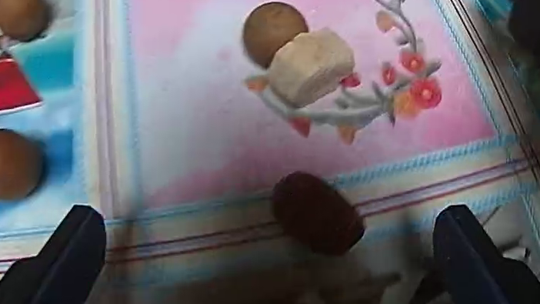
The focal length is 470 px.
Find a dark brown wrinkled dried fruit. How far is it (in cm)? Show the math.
Location: (312, 213)
Opposite edges: (278, 184), (352, 246)
Apparent size = √((352 - 278)² + (246 - 184)²) = 97 px
True size ≈ 2.8 cm
Depth = focal length · true size / apparent size = 470 · 2.8 / 97 = 13.6 cm
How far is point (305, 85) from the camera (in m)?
0.144
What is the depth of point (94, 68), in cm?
16.5
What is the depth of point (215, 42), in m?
0.172
